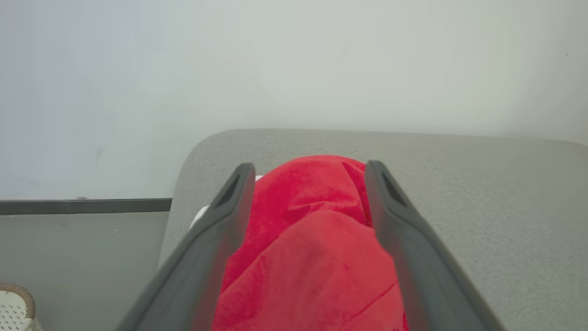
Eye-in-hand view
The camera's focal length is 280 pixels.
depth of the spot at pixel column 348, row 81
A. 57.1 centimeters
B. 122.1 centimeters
A.
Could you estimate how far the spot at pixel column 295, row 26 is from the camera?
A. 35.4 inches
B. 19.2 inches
B.
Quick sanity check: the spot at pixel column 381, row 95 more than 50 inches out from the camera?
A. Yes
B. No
B.
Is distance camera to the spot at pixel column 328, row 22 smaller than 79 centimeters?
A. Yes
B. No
A.
